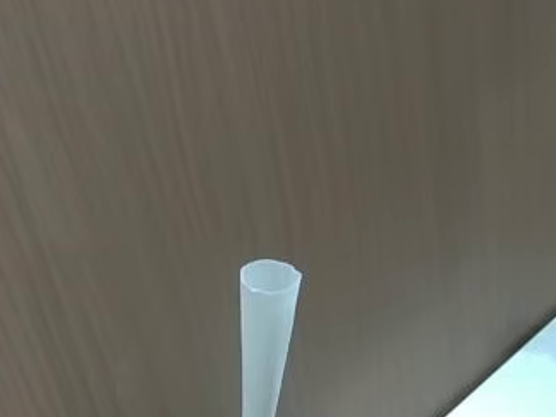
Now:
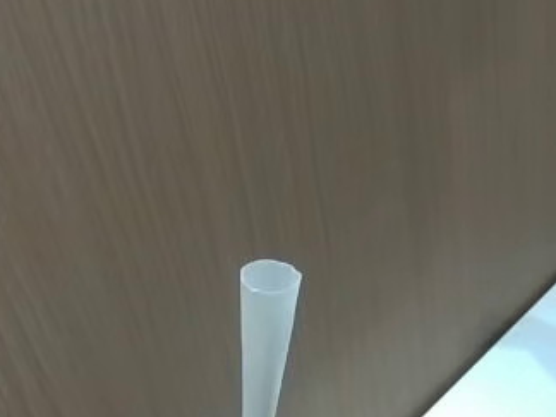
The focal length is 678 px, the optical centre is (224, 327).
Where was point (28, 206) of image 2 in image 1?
[95, 210]
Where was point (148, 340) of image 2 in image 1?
[194, 331]
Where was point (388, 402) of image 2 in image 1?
[414, 399]
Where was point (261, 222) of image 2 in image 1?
[299, 227]
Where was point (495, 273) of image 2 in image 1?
[522, 281]
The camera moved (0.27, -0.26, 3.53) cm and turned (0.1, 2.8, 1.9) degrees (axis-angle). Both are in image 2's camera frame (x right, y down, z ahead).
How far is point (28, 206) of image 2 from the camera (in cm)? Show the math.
Same point in image 1: (95, 210)
Lens distortion: small
Without the rotation = (95, 210) rotated by (-0.1, -2.8, -1.9) degrees = (57, 215)
Parallax in x = 57 − 28 = 29 px
Pixels from centre = 57 − 224 = -167 px
Depth = (focal length × move right − pixels from centre × move ahead) / parallax = (678 × 0.27 − (-167) × 3.53) / 29 = (183.06 − (-589.51)) / 29 = 772.57 / 29 = 26.6 cm
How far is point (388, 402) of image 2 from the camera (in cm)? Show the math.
Same point in image 1: (414, 399)
Lens distortion: small
Without the rotation = (414, 399) rotated by (-0.1, -2.8, -1.9) degrees = (381, 394)
Parallax in y = 394 − 402 = -8 px, too small to triangulate
Depth by eye ≈ 49.2 cm
